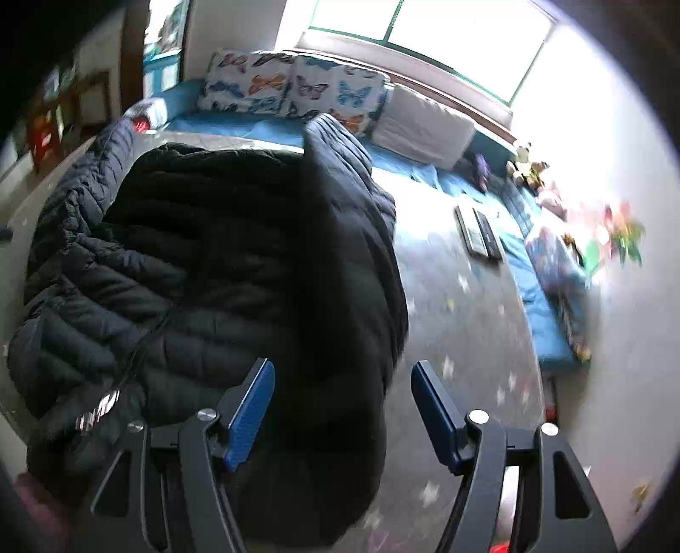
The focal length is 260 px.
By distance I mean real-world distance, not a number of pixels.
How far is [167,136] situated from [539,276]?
4.787 feet

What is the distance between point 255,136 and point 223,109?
0.427m

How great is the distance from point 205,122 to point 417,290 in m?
1.359

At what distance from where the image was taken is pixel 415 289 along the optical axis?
338 millimetres

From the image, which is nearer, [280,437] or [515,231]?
[280,437]

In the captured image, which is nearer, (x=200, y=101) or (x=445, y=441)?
(x=445, y=441)

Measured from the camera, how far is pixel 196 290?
231mm

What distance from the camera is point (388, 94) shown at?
108.4cm

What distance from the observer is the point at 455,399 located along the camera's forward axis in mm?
81

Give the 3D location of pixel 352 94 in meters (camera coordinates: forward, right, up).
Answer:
(1.087, 0.065, 1.040)

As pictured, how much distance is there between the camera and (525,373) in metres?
0.299

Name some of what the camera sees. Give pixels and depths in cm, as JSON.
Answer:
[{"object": "black puffer jacket", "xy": [221, 264], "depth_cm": 24.8}, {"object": "white pillow", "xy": [425, 123], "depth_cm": 113.9}]

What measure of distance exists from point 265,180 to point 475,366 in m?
0.340

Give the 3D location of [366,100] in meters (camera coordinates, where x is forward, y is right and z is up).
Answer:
(1.106, 0.142, 1.017)

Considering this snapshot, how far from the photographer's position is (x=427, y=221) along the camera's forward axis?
0.434 m

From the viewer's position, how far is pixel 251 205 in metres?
0.274

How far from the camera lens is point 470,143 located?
116.4 cm

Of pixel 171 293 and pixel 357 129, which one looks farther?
pixel 357 129
